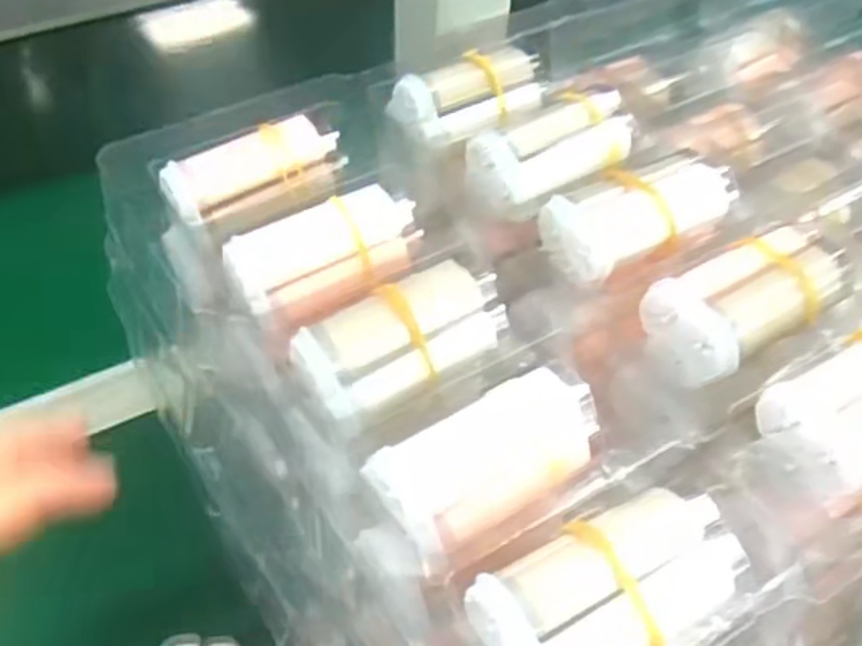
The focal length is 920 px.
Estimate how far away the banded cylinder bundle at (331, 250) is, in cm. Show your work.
Edges: (233, 280), (412, 206)
Actual size ≈ 6.8 cm
Apparent size = √((412 − 233)² + (280 − 206)²) = 194 px
Depth = focal length × actual size / apparent size = 920 × 6.8 / 194 = 32.2 cm
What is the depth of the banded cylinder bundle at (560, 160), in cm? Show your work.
Edges: (465, 189), (633, 132)
Actual size ≈ 6.9 cm
Apparent size = √((633 − 465)² + (189 − 132)²) = 177 px
Depth = focal length × actual size / apparent size = 920 × 6.9 / 177 = 35.9 cm
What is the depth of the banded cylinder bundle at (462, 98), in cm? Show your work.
Edges: (389, 119), (538, 63)
Actual size ≈ 6.8 cm
Apparent size = √((538 − 389)² + (119 − 63)²) = 159 px
Depth = focal length × actual size / apparent size = 920 × 6.8 / 159 = 39.3 cm
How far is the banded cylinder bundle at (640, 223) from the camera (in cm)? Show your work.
Edges: (541, 248), (736, 197)
Actual size ≈ 7.3 cm
Apparent size = √((736 − 541)² + (248 − 197)²) = 202 px
Depth = focal length × actual size / apparent size = 920 × 7.3 / 202 = 33.2 cm
